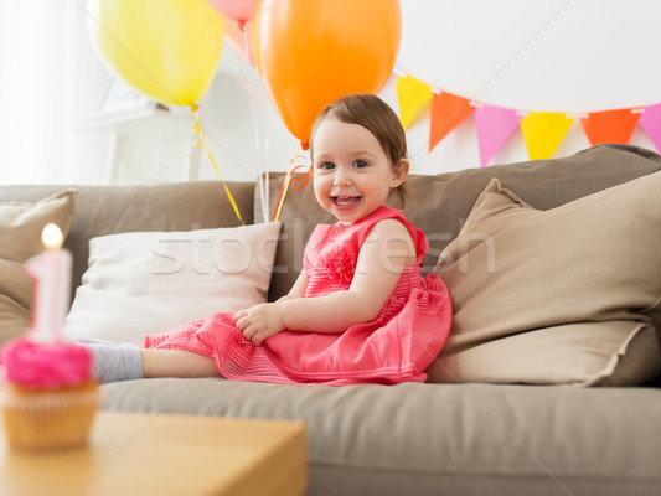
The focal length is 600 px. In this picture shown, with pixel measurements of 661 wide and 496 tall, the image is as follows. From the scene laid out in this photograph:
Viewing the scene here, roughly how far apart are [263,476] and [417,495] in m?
0.33

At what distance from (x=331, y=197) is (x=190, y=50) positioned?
0.78 m

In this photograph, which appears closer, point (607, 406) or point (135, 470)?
point (135, 470)

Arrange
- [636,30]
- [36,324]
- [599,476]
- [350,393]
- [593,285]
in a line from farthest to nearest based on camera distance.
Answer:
[636,30]
[593,285]
[350,393]
[599,476]
[36,324]

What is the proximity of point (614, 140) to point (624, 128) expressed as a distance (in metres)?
0.04

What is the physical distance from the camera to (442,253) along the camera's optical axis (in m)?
1.36

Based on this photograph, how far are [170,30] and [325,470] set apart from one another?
1442 mm

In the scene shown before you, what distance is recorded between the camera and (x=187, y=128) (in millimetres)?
2687

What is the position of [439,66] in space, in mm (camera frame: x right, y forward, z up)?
(376, 2068, 626)

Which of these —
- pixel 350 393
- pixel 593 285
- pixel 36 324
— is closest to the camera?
pixel 36 324

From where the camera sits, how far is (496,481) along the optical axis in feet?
2.17

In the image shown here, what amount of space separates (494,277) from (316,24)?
28.2 inches

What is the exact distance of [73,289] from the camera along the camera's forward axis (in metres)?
1.68

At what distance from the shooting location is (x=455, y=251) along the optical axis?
4.25 feet

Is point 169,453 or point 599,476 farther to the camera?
point 599,476

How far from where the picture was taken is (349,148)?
4.16 ft

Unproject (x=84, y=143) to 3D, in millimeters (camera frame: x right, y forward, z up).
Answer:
(-1150, 2787, 491)

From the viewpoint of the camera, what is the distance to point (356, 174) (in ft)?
4.20

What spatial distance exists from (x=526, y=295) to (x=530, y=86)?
1115 millimetres

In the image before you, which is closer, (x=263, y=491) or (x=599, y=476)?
(x=263, y=491)

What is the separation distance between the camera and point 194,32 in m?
1.78

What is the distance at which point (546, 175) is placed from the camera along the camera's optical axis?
1.41 metres

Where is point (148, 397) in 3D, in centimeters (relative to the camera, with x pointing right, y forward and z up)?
(-26, 85, -21)
